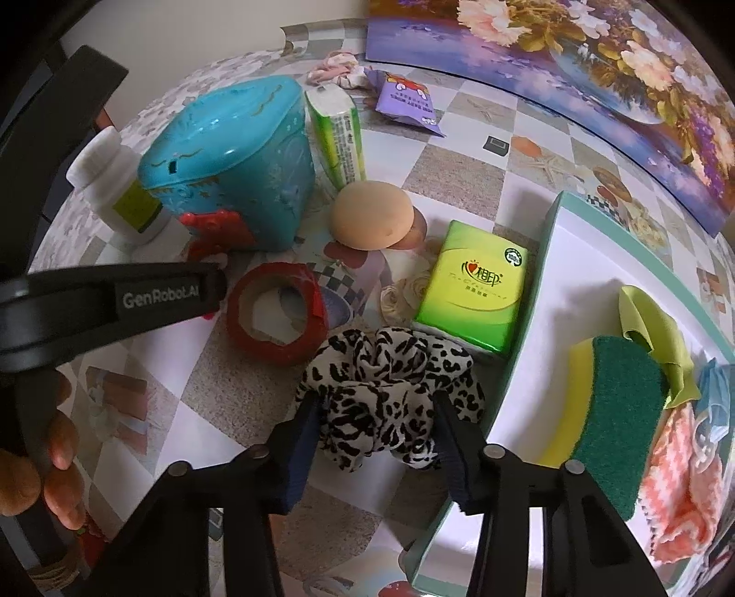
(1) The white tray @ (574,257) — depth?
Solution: The camera is 150 millimeters from the white tray @ (574,257).
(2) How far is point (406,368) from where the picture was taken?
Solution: Its depth is about 114 millimeters.
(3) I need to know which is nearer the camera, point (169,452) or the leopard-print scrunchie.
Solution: Closer: the leopard-print scrunchie
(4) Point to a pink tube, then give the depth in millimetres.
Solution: I can't answer that: there isn't a pink tube in the photo.
